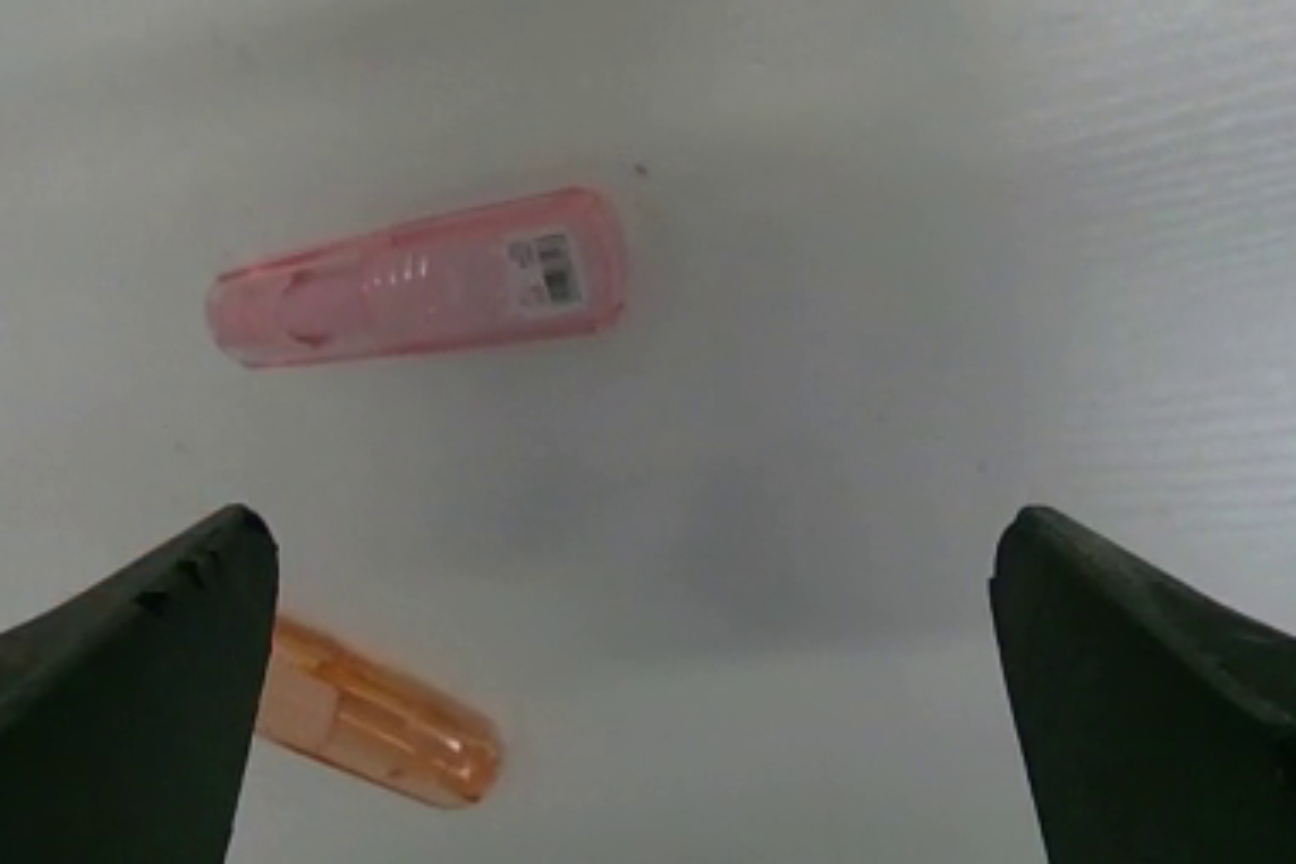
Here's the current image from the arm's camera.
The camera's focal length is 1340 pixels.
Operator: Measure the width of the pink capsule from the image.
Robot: 2.4 cm
